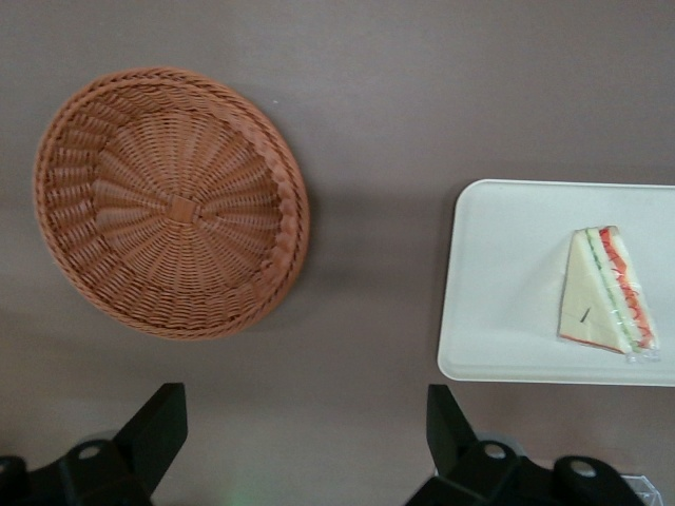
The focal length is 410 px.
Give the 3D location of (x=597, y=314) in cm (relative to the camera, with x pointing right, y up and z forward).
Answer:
(28.2, -6.1, 44.5)

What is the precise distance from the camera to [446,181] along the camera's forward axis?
0.469 meters

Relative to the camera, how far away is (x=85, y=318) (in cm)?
53.4

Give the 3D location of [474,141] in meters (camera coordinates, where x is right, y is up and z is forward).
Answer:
(0.149, 0.130, 0.455)

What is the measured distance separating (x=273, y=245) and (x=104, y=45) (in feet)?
0.903

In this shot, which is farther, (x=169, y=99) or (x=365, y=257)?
(x=365, y=257)

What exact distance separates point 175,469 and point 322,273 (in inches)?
15.32

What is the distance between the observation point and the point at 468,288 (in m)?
0.508

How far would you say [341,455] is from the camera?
598 mm

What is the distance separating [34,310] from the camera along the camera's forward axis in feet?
1.744

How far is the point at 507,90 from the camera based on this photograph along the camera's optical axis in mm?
438

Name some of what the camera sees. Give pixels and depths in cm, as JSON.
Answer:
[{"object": "tray", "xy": [495, 317], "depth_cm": 52.0}, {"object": "sandwich", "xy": [604, 290], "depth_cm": 44.3}, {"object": "whole basket", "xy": [168, 201], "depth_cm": 46.8}, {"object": "brown counter", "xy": [368, 105], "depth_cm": 44.5}]

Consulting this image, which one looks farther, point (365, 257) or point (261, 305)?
point (365, 257)

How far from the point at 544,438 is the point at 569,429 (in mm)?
35

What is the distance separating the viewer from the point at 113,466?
9.9 centimetres

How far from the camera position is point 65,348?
0.549 m

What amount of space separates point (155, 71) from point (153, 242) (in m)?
0.194

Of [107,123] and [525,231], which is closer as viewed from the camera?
[107,123]
